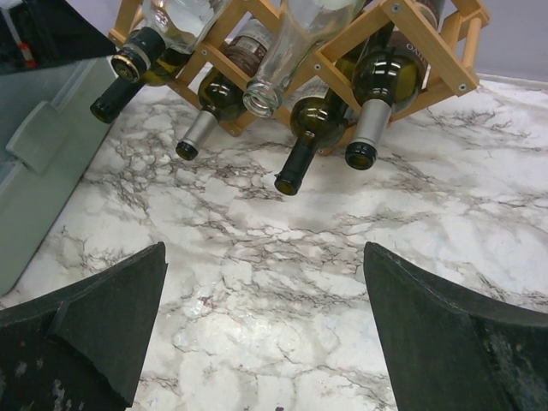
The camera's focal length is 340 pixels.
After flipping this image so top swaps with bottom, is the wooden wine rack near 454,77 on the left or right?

right

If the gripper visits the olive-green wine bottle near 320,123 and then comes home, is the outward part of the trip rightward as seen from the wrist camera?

yes

